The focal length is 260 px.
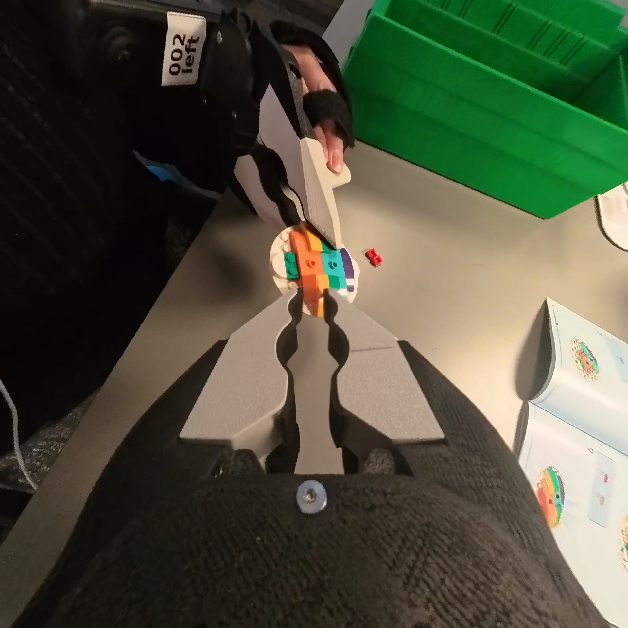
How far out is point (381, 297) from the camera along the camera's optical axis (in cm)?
24.4

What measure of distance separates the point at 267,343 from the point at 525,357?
274 mm

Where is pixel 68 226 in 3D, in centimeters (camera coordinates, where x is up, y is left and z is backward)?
(5.8, 16.3, -17.5)

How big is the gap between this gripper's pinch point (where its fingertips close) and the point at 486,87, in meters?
0.228

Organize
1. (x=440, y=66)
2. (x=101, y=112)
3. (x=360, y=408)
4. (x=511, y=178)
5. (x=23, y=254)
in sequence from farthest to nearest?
(x=511, y=178) → (x=440, y=66) → (x=101, y=112) → (x=23, y=254) → (x=360, y=408)

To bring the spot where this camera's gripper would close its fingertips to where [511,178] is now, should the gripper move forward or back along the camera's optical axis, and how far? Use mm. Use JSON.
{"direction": "forward", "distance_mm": 127}

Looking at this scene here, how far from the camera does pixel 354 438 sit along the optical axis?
71 mm

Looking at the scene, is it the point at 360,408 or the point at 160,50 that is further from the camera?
the point at 160,50

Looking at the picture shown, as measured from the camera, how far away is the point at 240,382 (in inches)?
3.12

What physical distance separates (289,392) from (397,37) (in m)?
0.276

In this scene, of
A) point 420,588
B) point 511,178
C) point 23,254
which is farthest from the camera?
point 511,178

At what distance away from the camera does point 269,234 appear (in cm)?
24.3

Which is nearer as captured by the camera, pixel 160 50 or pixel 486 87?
pixel 160 50

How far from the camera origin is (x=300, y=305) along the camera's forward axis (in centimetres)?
12.5

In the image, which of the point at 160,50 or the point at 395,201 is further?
the point at 395,201

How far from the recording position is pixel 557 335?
0.249 m

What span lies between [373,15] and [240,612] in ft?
1.026

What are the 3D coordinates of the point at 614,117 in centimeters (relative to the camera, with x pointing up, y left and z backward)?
(21.2, -32.4, -28.4)

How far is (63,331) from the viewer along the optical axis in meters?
0.204

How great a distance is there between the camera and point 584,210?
1.094 ft

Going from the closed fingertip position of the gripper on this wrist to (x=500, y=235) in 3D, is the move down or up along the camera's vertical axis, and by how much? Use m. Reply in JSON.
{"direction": "up", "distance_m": 0.074}

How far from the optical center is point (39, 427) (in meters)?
0.244

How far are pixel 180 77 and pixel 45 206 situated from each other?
0.394 ft

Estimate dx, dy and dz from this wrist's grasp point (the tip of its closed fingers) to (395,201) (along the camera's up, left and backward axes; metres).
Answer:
(0.107, -0.087, -0.129)

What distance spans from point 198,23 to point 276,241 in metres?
0.140

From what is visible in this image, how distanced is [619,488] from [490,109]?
345 mm

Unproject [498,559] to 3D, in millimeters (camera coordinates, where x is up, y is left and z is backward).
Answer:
(-40, -30, -42)
